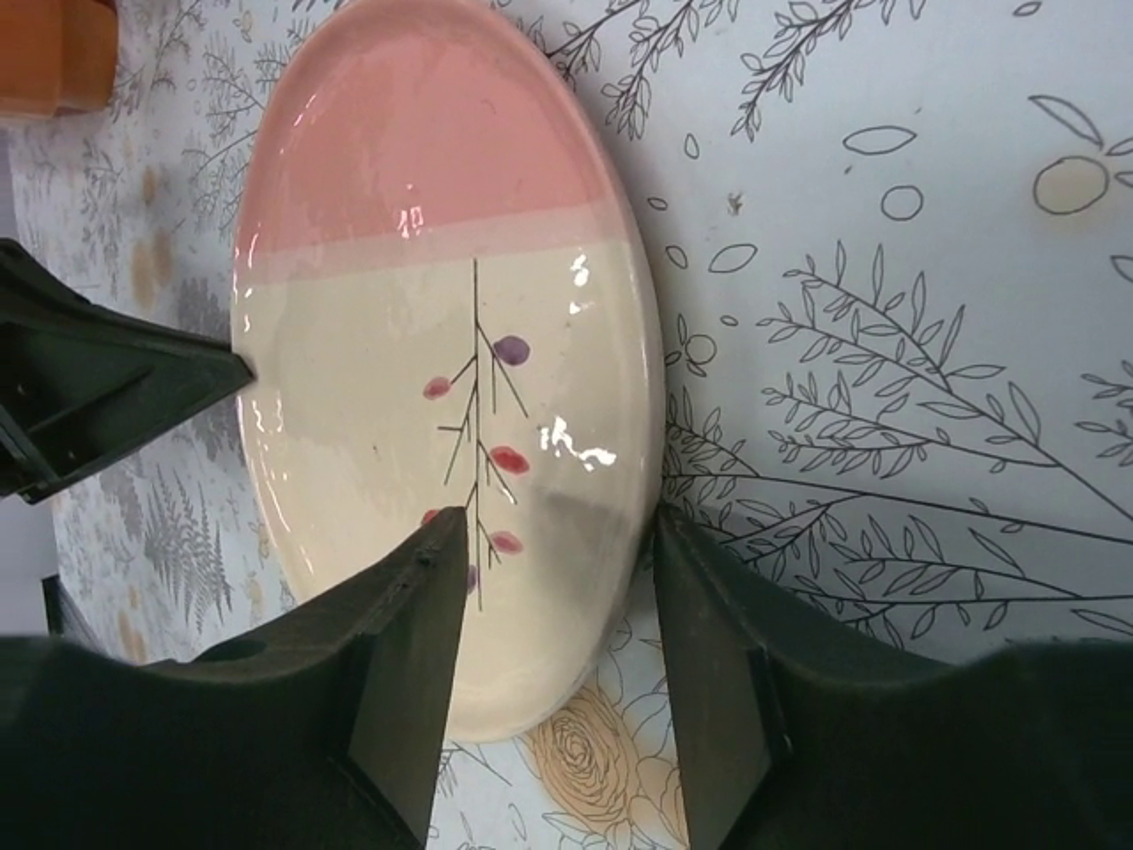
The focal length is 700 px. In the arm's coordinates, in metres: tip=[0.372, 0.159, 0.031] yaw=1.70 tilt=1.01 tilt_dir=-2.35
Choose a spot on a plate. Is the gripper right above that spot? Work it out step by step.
Plate: at (447, 332)
Where the gripper would land: (597, 512)
Offset right in the image ≈ -0.053 m
Offset up in the image ≈ 0.040 m
Image right, in the arm's axes = (cos(yaw), sin(yaw)) = (cos(1.70), sin(1.70)) = (-0.129, 0.992)
Image up, in the arm's axes = (-sin(yaw), cos(yaw)) = (-0.992, -0.129)
Move = offset right × image right + offset up × image up = -0.053 × (-0.129, 0.992) + 0.040 × (-0.992, -0.129) = (-0.033, -0.058) m
Goal = tip + move = (0.372, 0.159) + (-0.033, -0.058) = (0.339, 0.101) m
Distance to move = √((-0.033)² + (-0.058)²) = 0.067 m
Lined up (within 0.02 m)? 0.067 ≥ 0.02, so no
